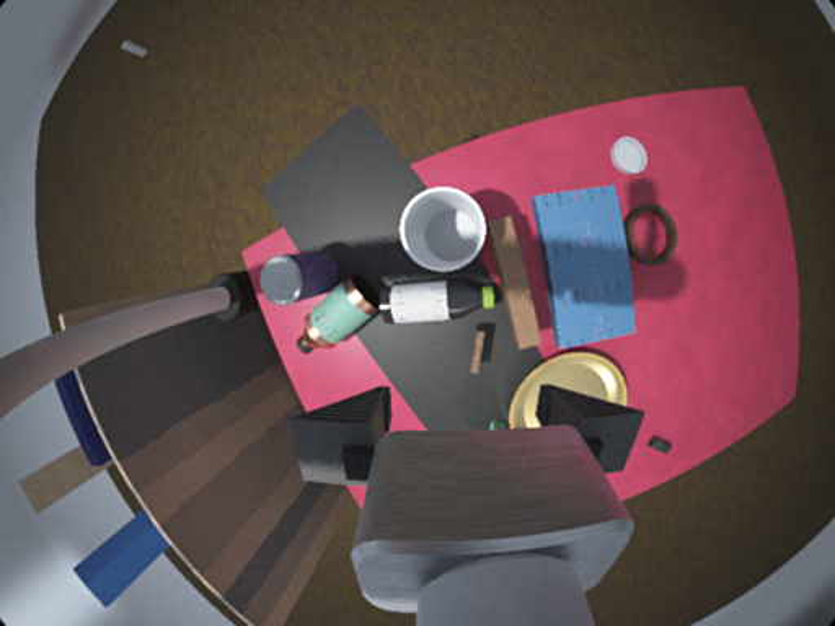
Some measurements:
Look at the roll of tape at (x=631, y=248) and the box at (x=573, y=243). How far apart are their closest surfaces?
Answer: 0.5 inches
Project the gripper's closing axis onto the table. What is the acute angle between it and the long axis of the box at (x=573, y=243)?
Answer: 78 deg
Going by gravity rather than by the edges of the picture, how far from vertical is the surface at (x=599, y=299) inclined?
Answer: 90 deg
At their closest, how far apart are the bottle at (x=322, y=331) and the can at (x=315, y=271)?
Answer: 0.3 inches
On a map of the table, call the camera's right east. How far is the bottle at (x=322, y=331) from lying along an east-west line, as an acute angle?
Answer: 39 deg
